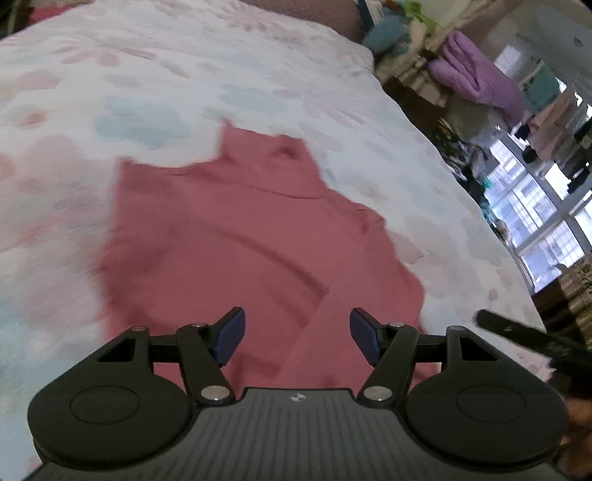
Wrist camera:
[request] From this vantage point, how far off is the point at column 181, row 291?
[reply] about 7.8 inches
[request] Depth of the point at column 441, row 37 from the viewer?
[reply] about 45.4 inches
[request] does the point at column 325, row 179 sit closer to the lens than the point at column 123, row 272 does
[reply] no
